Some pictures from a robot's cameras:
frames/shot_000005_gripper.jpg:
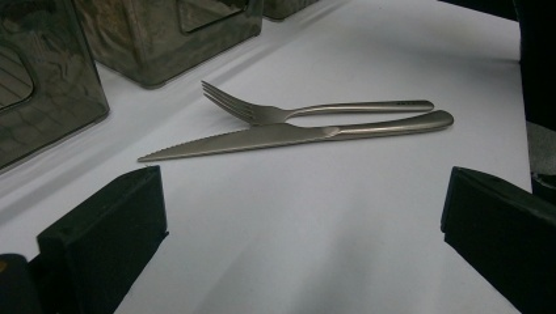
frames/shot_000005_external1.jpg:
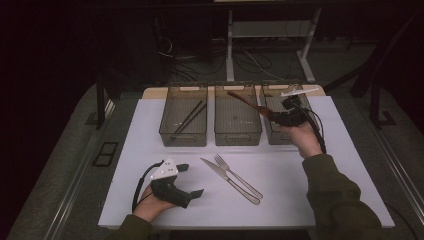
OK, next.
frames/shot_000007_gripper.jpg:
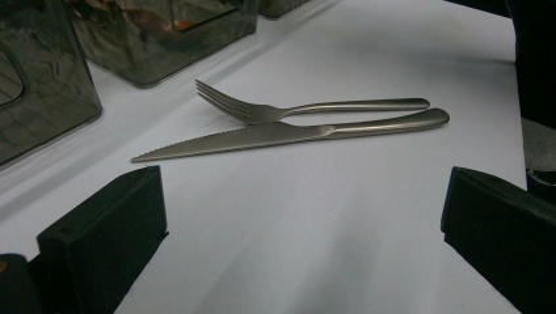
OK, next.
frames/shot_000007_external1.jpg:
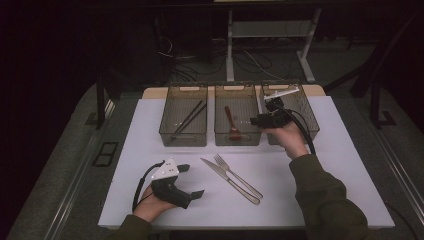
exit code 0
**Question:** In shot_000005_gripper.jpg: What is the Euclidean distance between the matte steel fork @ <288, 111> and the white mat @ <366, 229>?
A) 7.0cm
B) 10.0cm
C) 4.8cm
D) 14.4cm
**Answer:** B

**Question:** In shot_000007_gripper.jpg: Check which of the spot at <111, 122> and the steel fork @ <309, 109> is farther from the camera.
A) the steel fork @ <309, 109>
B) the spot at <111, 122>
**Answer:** A

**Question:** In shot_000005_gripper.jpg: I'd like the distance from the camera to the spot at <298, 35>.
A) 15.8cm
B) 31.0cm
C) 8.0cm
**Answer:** B

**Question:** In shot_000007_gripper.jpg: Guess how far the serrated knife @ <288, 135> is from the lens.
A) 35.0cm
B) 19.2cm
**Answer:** B

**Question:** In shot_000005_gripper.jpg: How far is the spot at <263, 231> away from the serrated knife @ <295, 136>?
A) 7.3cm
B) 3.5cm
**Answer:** A

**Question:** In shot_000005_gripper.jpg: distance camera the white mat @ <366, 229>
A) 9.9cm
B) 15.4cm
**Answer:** B

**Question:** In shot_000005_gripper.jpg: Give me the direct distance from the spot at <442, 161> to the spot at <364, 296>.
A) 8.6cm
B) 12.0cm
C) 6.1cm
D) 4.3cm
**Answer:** B

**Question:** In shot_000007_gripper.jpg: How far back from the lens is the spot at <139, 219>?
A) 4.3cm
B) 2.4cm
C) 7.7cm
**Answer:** C

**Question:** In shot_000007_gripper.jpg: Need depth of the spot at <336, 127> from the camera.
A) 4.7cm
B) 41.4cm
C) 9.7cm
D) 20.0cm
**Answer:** D

